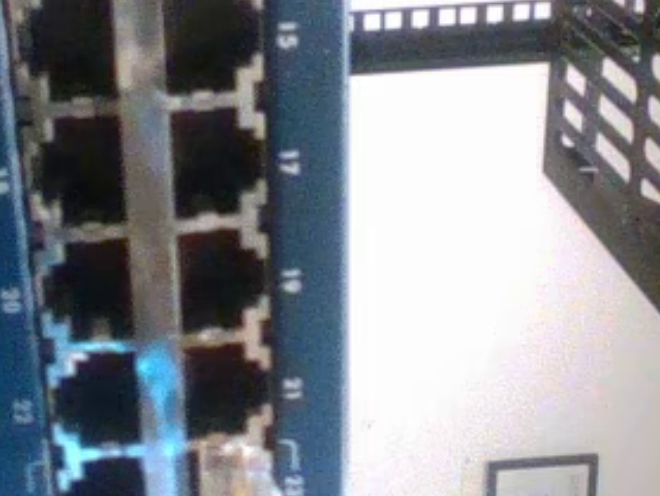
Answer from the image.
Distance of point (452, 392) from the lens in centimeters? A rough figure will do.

~486 centimetres

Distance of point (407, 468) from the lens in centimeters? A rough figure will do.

~495 centimetres

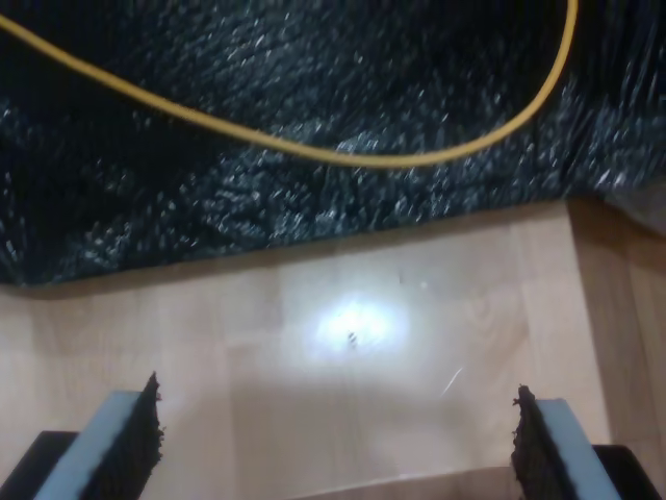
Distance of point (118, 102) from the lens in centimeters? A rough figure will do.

~42 centimetres

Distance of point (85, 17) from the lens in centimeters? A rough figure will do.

~42 centimetres

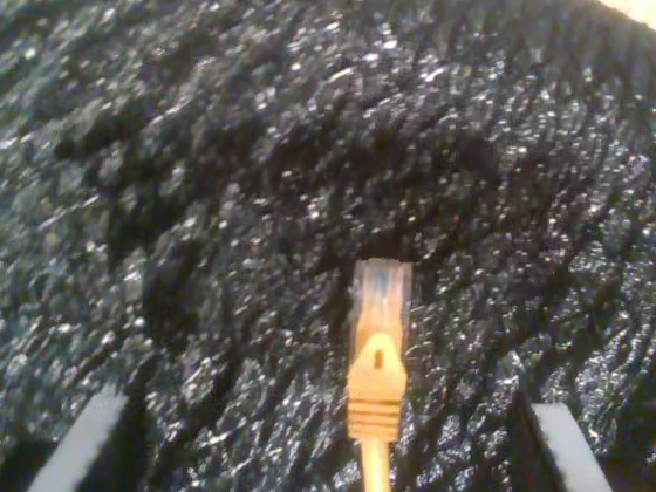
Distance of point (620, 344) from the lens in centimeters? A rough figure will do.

~16 centimetres

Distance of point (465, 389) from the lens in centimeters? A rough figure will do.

~17 centimetres

